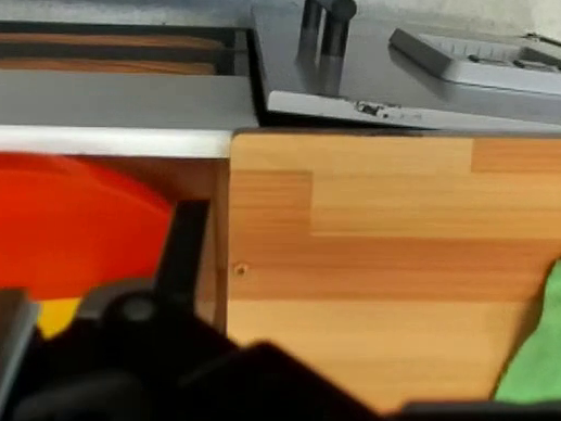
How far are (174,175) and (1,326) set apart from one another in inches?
11.05

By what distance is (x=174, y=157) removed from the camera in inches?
15.14

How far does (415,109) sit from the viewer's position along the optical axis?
1.198 ft

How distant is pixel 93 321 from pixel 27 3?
0.88 meters

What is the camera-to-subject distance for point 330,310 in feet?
1.24

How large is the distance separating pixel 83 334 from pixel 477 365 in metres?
0.30

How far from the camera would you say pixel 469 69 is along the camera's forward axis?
45.9cm

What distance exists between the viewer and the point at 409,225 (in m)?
0.37

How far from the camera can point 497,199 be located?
0.36 metres

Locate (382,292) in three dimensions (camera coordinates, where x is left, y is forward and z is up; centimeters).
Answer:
(-4.8, 37.7, -3.8)

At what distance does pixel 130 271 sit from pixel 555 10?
2.249 feet

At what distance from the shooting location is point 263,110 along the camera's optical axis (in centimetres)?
38.7

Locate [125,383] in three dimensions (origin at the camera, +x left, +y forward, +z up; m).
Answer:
(0.021, 0.113, -0.024)

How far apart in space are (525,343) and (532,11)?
2.110ft

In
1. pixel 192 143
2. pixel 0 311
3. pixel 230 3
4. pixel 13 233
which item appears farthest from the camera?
pixel 230 3

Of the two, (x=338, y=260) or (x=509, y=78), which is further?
(x=509, y=78)

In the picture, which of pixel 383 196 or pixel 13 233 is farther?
pixel 13 233

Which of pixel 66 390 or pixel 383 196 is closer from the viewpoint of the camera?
pixel 66 390

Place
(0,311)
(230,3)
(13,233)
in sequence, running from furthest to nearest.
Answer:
(230,3)
(13,233)
(0,311)

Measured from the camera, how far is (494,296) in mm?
380

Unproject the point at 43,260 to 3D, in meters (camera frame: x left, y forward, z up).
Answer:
(0.128, 0.438, -0.027)

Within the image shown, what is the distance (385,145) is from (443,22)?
0.63 m

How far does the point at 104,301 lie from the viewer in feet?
0.42
